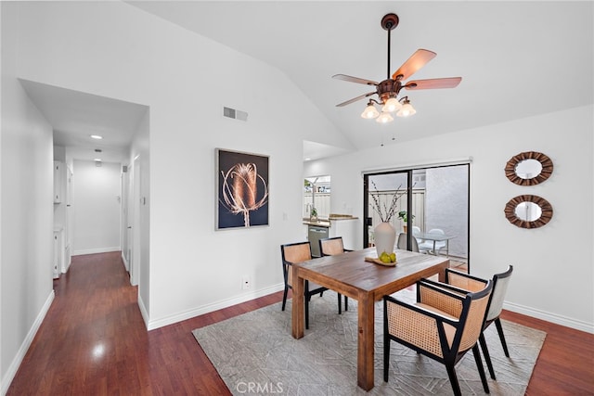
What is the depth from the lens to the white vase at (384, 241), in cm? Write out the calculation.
Edges: (384, 222), (388, 254)
Actual size across the line of sight: about 33.4 cm
Size in the image = sqrt((388 - 384)^2 + (254 - 222)^2) = 32 px
Focal length: about 250 px
Depth = focal length * actual size / size in the image = 250 * 33.4 / 32 = 260.9 cm
